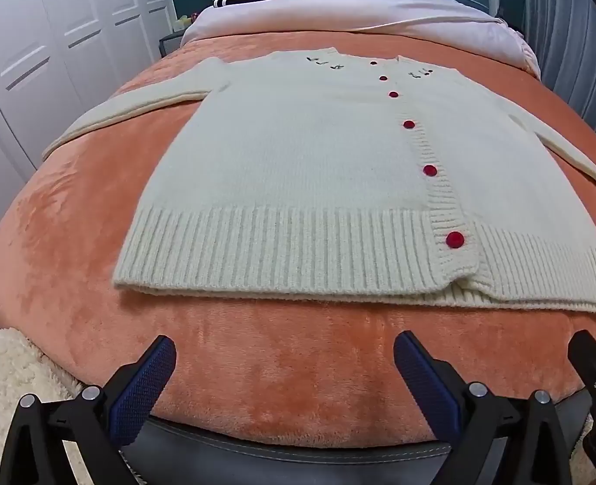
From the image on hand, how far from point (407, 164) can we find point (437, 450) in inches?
8.20

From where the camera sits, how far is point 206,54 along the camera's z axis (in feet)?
1.781

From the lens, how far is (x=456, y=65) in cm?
51.9

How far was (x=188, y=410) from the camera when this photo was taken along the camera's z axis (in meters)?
0.117

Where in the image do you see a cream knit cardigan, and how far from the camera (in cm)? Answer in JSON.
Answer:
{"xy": [305, 161], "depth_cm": 21.1}

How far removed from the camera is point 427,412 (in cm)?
7.1

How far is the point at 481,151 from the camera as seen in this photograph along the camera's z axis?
227mm

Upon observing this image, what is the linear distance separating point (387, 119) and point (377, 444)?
0.284 meters

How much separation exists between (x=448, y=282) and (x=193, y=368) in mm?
153

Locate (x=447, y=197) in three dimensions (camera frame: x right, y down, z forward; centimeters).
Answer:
(11.3, -3.5, 17.9)

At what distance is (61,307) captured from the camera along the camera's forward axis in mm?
140

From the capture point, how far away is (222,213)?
6.93 inches

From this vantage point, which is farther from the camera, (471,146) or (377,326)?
(471,146)

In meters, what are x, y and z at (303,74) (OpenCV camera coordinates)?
(0.012, -0.253, 0.347)

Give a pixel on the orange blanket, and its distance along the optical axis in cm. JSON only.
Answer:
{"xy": [284, 365], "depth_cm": 12.9}

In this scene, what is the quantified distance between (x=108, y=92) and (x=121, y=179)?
1272 mm

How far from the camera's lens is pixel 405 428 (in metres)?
0.108

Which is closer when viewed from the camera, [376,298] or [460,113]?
[376,298]

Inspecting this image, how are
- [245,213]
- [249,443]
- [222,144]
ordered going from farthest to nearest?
1. [222,144]
2. [245,213]
3. [249,443]
